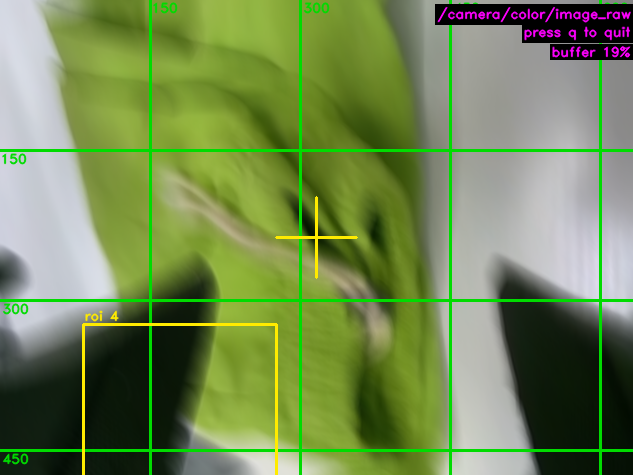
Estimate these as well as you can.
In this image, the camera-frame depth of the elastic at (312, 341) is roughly 25.5 cm.
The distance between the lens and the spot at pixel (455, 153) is 21.8 cm.
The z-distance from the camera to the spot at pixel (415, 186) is 23.2 cm.
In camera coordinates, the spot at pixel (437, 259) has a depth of 24.1 cm.
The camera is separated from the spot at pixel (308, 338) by 25.5 cm.
